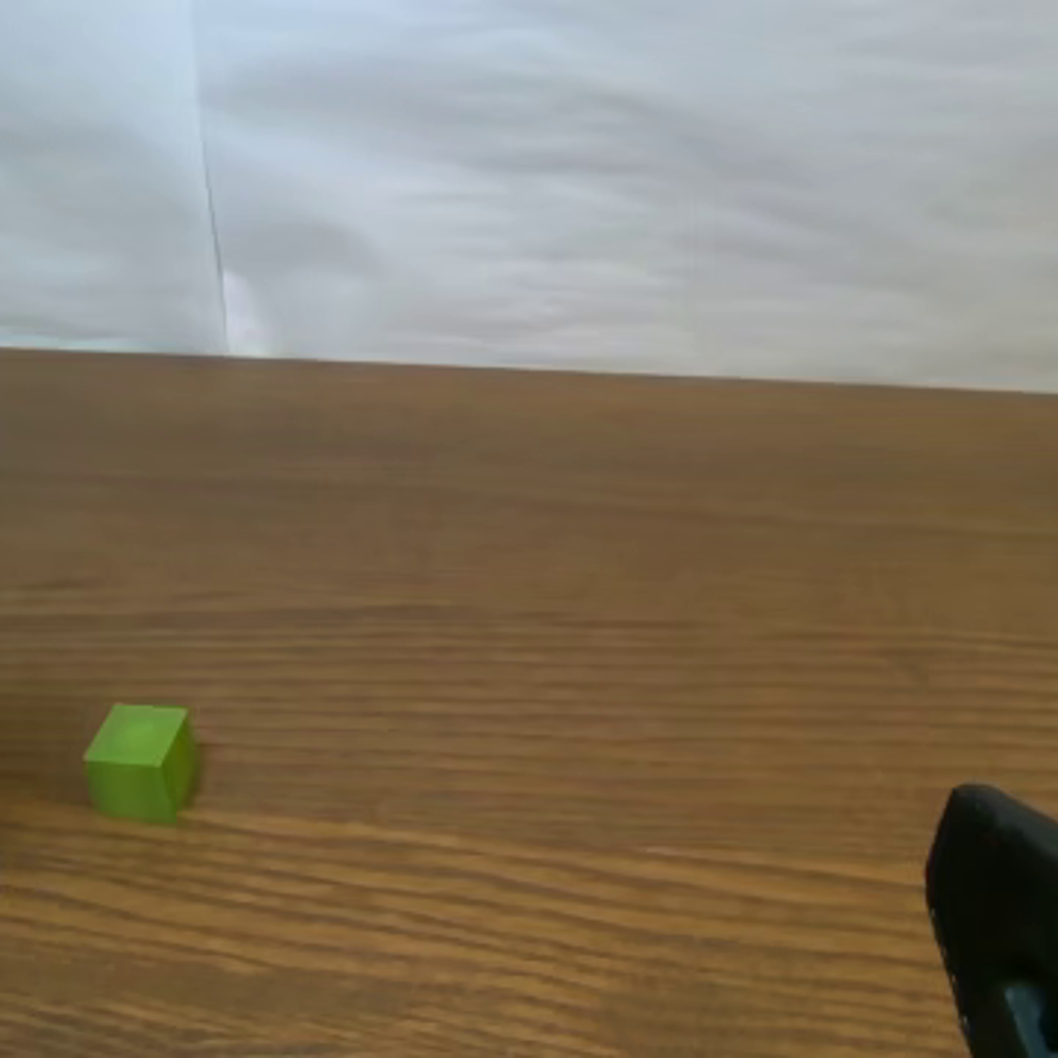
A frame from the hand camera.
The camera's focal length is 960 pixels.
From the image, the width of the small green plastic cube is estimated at 34 mm.
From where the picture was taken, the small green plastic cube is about 308 mm away.
